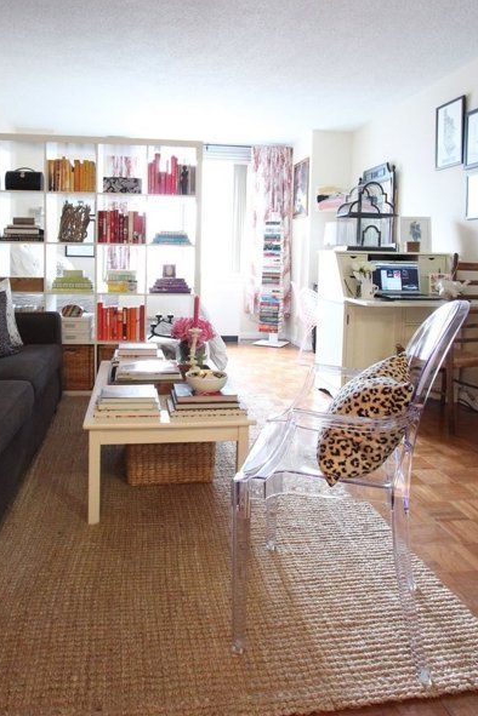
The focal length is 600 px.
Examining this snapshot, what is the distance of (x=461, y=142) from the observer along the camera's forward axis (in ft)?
14.2

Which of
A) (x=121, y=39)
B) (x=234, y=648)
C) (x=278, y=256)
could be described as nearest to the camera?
(x=234, y=648)

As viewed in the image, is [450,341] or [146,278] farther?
[146,278]

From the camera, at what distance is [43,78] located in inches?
184

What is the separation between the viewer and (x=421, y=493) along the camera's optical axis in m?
2.68

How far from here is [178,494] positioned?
250 centimetres

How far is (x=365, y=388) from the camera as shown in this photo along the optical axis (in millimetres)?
1670

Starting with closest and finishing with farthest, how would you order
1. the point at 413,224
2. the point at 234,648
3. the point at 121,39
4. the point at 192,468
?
the point at 234,648
the point at 192,468
the point at 121,39
the point at 413,224

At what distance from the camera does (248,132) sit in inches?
254

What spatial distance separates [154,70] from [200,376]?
10.1 feet

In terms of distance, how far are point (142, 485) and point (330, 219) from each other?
462cm

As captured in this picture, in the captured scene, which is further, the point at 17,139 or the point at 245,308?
the point at 245,308

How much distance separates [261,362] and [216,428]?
3.71 meters

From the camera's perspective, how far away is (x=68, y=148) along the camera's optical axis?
4062mm

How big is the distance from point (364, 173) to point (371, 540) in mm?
4742

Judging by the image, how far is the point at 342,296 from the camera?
418 cm

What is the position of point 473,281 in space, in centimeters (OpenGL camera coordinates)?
(140, 46, -365)

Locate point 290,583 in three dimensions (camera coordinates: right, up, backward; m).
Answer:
(0.15, -0.69, -1.86)

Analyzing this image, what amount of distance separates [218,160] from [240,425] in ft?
18.2

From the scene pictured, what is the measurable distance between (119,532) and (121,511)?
18 centimetres

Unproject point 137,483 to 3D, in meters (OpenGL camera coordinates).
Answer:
(-0.44, -0.54, -2.57)

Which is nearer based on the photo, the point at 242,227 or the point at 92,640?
the point at 92,640

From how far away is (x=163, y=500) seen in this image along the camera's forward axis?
243cm
